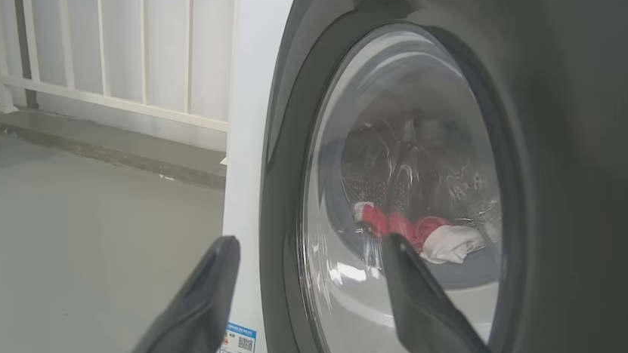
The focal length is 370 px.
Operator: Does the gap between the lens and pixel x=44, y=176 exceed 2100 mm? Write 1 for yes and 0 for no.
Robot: 0
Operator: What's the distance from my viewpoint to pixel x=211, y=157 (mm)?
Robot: Around 1346 mm.
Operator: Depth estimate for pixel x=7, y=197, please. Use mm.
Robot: 1066 mm.
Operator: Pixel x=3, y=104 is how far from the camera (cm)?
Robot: Roughly 131.0 cm.
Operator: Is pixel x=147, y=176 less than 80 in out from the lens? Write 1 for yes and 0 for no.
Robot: 1
